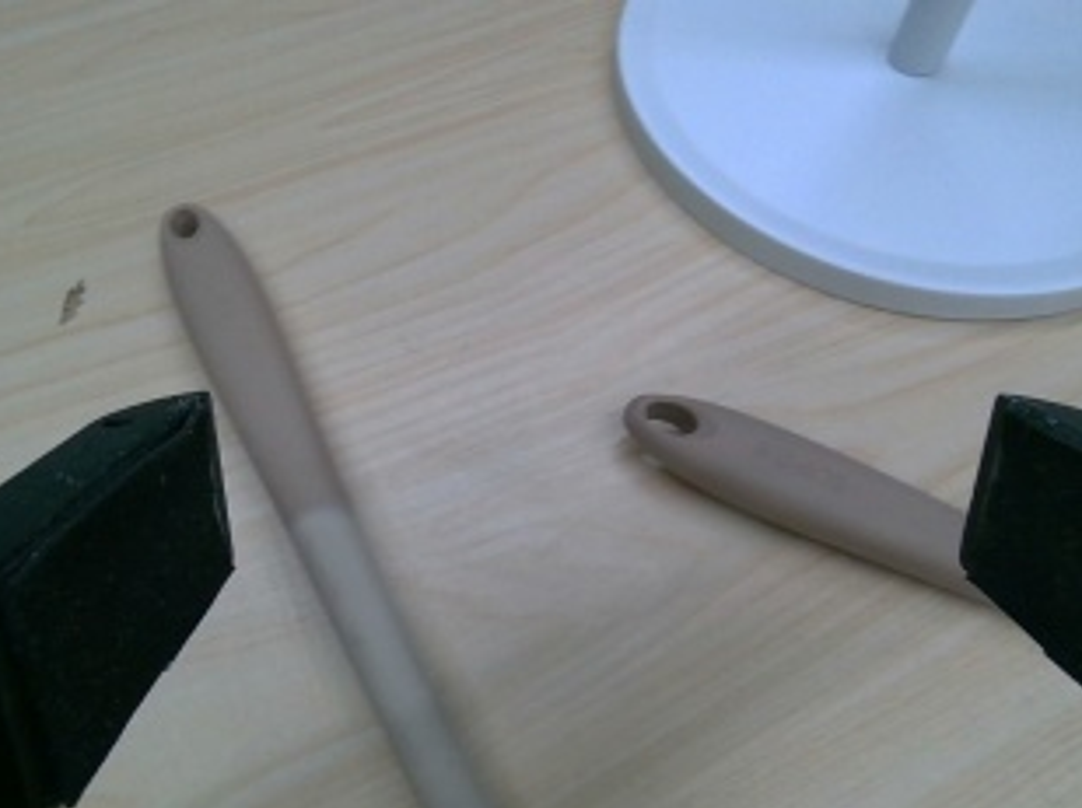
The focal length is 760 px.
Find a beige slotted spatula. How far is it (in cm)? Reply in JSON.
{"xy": [807, 491], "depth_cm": 18.1}
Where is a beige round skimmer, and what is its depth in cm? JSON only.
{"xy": [309, 508], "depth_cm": 17.8}
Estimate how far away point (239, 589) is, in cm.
18.5
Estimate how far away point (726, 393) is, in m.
0.212
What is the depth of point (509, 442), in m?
0.204
